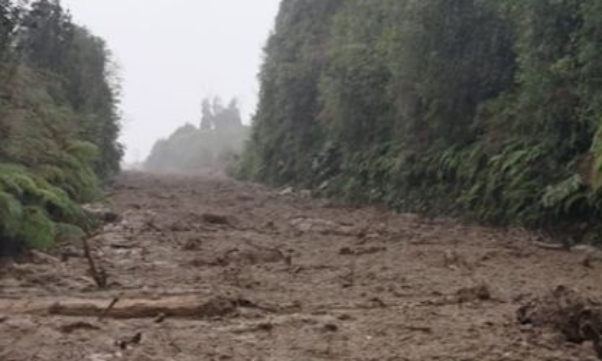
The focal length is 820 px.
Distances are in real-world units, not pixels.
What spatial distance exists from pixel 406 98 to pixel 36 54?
9391mm

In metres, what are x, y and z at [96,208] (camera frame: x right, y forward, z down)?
(-3.97, 16.03, 0.56)

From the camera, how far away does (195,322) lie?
6.53m

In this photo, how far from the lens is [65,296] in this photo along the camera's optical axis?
7.23m

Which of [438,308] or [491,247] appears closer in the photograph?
[438,308]

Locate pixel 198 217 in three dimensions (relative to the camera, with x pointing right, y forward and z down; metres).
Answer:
(-2.02, 16.24, 0.74)

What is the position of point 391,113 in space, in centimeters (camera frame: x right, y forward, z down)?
(249, 2243, -181)

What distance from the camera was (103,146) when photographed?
26624 mm

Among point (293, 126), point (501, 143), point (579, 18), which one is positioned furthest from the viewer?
point (293, 126)

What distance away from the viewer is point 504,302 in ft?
23.3

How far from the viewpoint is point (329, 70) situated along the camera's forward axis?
27.7 metres

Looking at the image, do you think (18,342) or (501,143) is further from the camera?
(501,143)

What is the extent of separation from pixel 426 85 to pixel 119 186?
41.0ft

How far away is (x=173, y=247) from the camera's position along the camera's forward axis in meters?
11.6

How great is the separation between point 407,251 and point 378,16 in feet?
45.9

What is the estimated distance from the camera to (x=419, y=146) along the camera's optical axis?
19.5 metres

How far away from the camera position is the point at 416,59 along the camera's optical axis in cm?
1870

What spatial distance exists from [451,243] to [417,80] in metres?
7.44

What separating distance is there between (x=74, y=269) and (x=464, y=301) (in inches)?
178

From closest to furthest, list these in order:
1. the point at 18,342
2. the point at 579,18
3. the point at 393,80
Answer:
the point at 18,342 < the point at 579,18 < the point at 393,80

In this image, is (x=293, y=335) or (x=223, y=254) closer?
(x=293, y=335)

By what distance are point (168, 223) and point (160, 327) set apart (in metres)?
8.90

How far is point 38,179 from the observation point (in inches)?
465
